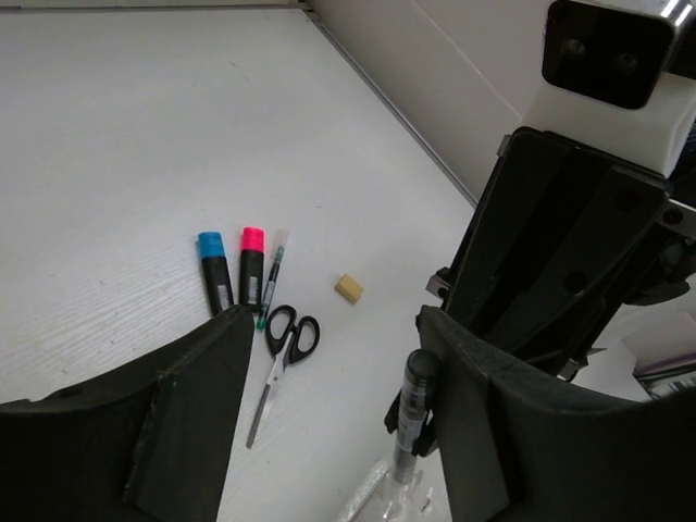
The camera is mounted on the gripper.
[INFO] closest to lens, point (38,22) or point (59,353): Point (59,353)
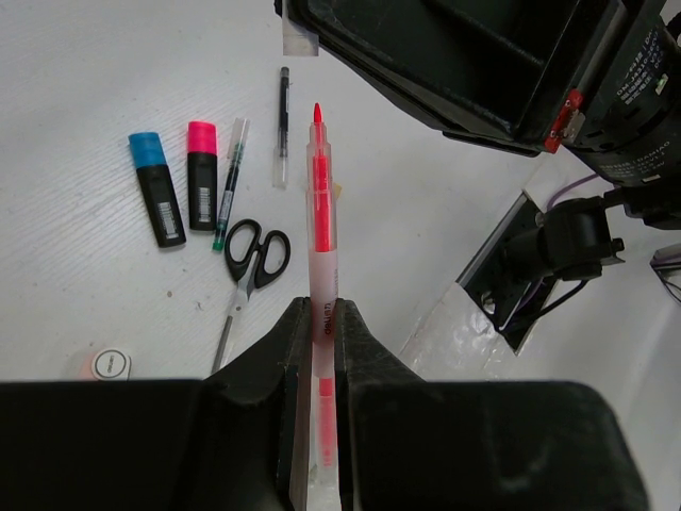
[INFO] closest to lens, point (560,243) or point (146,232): Point (146,232)
